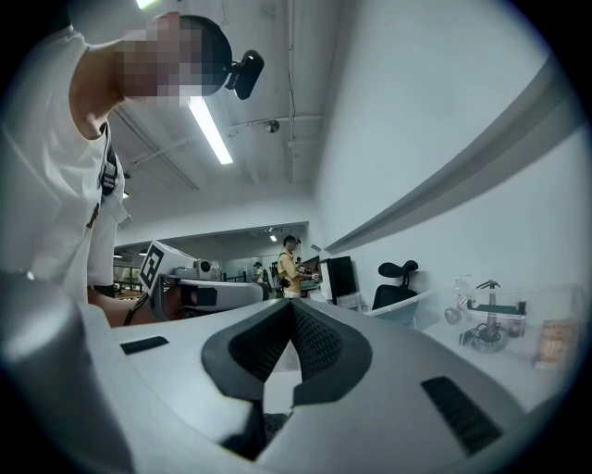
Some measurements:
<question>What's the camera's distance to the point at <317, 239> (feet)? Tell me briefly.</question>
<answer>It's roughly 9.5 ft from the lens.</answer>
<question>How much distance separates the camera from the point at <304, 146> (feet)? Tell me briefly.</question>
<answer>Depth: 7.1 ft.</answer>
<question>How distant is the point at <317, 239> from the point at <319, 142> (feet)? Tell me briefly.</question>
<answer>Around 6.0 ft, point to point.</answer>
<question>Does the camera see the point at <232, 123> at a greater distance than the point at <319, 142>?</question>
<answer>No</answer>
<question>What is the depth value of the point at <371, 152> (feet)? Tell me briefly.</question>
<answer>Looks like 2.9 ft.</answer>
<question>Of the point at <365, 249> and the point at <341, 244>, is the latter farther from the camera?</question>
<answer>Yes</answer>
